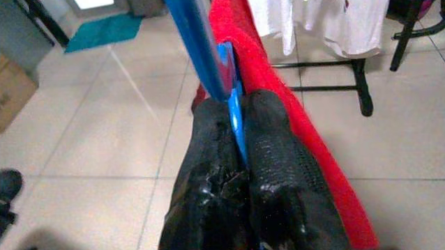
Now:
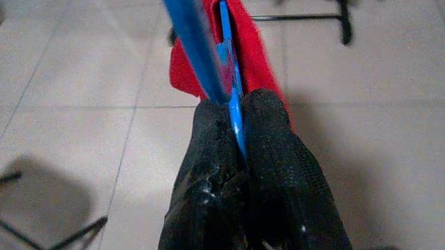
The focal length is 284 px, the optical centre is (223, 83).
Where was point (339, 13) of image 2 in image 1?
[356, 85]
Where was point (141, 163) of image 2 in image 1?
hidden
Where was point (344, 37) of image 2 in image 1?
[362, 107]
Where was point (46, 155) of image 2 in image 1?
[64, 228]
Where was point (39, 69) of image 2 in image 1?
[66, 136]
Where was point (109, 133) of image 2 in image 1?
[129, 205]
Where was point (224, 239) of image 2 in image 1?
on the gripper
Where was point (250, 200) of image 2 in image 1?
on the gripper
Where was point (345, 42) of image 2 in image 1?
[365, 113]
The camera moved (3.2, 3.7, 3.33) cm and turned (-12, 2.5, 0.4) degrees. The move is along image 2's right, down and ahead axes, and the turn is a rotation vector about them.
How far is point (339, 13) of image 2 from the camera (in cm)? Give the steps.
In image 1: (356, 85)
Lens distortion: small
With the camera's turn undone = (356, 85) rotated by (12, -2.5, -0.4) degrees = (344, 24)
Parallax in y = 24 − 13 = 11 px
Pixels from centre = 24 − 83 = -59 px
Depth = (focal length × move down − pixels from centre × move ahead) / parallax = (284 × 3.7 − (-59) × 3.33) / 11 = (1050.8 − (-196.47)) / 11 = 1247.27 / 11 = 113.4 cm
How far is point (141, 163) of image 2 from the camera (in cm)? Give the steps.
In image 1: hidden, so can't triangulate
Estimated depth ≈ 87.9 cm
